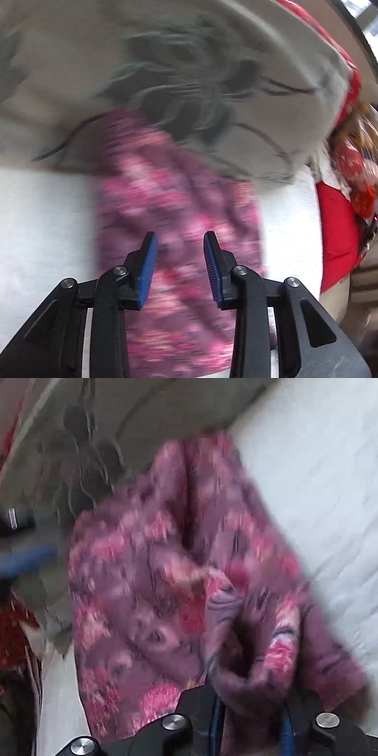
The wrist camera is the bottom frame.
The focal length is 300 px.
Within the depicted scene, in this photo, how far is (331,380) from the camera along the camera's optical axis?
0.20 m

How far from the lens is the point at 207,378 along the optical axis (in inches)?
10.76

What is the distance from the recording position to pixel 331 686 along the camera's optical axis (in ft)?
0.34

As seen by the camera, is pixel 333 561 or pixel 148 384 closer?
pixel 333 561

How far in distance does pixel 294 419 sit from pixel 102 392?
0.723 ft

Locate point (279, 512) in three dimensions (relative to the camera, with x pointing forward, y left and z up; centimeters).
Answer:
(19.9, -6.2, 3.8)

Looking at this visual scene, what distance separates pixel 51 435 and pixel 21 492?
4.59 inches

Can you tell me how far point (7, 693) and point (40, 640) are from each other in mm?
198

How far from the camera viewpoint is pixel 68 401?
1.029 ft

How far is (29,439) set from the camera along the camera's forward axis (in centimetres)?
35.7

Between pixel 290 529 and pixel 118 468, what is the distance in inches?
9.52

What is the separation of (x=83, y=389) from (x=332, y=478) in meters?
0.30

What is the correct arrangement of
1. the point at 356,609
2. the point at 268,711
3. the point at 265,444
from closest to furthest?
the point at 268,711
the point at 356,609
the point at 265,444

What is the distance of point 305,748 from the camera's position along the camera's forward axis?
0.07 metres

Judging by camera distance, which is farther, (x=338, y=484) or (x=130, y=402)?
(x=130, y=402)

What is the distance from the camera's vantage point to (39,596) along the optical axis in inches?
19.64

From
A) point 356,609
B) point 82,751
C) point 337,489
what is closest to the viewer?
point 82,751

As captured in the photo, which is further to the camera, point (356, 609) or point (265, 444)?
point (265, 444)

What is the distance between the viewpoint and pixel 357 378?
0.18 metres

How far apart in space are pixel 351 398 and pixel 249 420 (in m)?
0.12

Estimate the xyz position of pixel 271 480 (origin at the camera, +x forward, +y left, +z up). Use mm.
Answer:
(221, -62, 68)

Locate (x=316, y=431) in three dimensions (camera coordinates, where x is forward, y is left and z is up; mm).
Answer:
(197, -92, 105)

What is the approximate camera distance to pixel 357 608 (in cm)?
13.3
